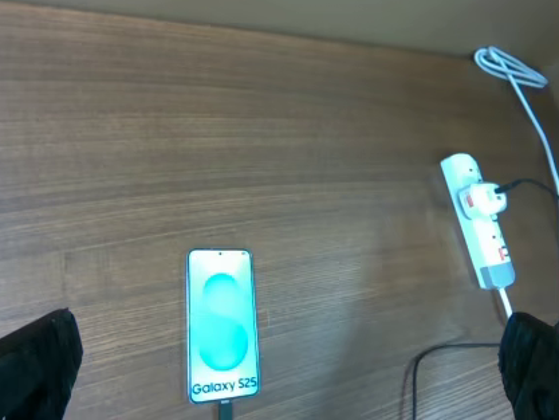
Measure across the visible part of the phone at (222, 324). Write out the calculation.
Physical size ≈ 6.9 cm
Edge pixels: (187, 326), (255, 324)
Size in the image = √((255 − 187)² + (326 − 324)²) = 68 px
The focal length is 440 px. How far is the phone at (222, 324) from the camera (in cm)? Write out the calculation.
Depth = focal length × physical size / size in the image = 440 × 6.9 / 68 = 44.6 cm
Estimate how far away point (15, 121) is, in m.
0.422
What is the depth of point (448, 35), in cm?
73.8
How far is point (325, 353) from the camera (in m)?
0.478
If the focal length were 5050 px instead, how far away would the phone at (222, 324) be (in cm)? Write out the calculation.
Depth = focal length × physical size / size in the image = 5050 × 6.9 / 68 = 512.4 cm
